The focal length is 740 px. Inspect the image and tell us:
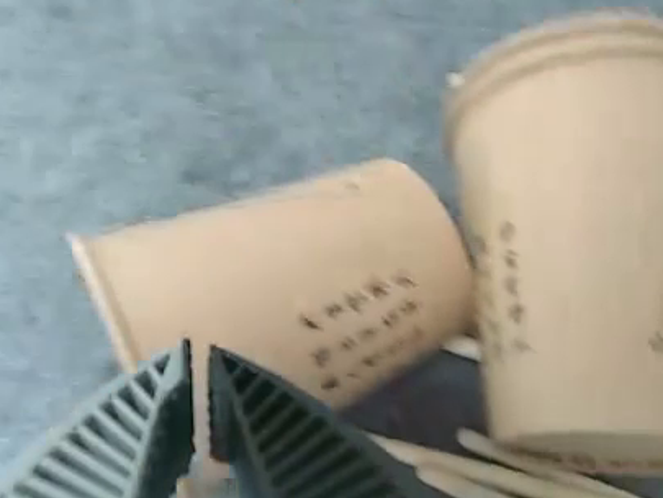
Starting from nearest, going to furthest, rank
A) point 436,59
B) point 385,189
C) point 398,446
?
point 385,189 → point 398,446 → point 436,59

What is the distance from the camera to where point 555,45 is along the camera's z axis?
7.21 inches

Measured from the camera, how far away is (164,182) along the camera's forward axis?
10.14 inches

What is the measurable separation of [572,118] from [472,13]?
0.427 ft

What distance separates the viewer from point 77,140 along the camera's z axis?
0.882ft

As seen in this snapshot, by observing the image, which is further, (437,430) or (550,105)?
(437,430)

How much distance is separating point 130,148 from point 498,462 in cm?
16.3

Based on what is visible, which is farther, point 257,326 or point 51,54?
point 51,54

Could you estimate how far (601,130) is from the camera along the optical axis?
17.5cm

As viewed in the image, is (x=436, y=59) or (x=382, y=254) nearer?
(x=382, y=254)

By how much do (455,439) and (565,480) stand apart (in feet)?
0.095

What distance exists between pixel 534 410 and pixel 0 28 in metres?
0.261

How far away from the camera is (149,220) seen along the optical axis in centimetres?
25.0

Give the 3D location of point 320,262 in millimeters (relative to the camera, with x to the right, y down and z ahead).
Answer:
(-3, 3, 172)

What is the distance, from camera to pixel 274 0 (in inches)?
11.85

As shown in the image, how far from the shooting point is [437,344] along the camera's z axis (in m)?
0.193

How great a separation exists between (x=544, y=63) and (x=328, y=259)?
7.0 centimetres

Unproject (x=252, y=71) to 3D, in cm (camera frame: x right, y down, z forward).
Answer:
(-3.0, -6.8, 28.3)

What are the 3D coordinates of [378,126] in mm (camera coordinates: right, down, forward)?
(17, -44, 267)

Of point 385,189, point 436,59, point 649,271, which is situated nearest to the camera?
point 649,271

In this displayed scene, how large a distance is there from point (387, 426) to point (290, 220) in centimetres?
7.2

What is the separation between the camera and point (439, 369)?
0.222 meters

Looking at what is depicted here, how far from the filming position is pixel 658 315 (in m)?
0.159
